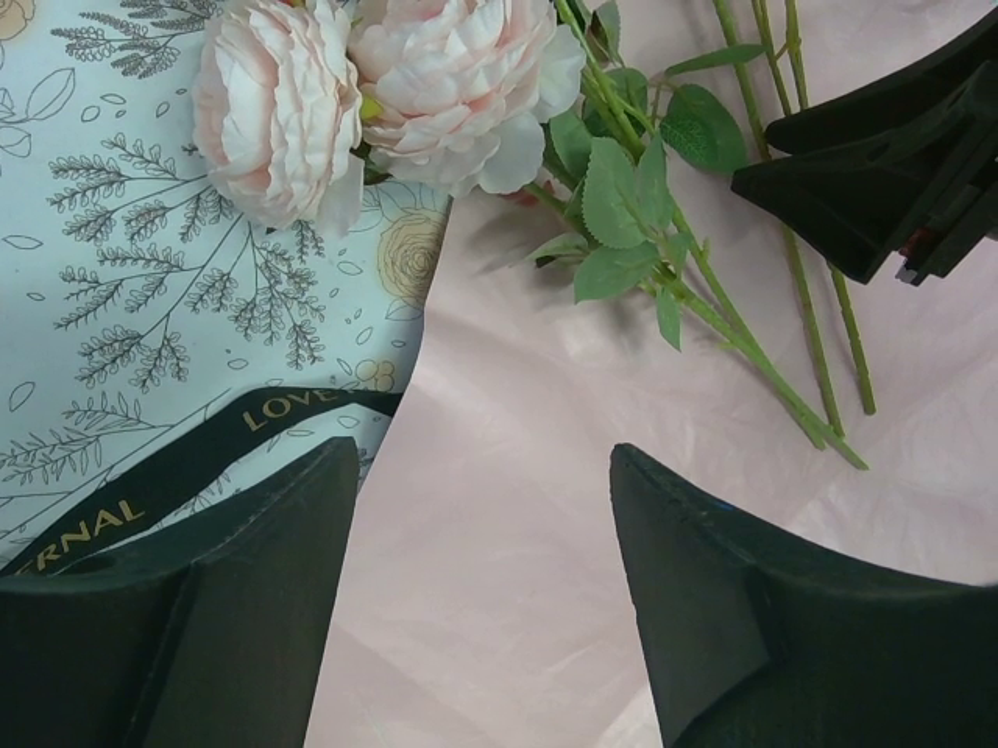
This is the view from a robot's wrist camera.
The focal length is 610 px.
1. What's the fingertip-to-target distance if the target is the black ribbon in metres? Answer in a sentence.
The straight-line distance between the gripper tips and the black ribbon is 0.138 m.
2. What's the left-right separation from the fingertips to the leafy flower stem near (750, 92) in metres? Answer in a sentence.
Lining my fingers up with the leafy flower stem near (750, 92) takes a sideways move of 0.137 m to the right.
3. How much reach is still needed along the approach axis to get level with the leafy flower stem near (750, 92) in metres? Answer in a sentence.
Along the gripper's pointing direction, the leafy flower stem near (750, 92) lies ahead of the fingertips by 0.234 m.
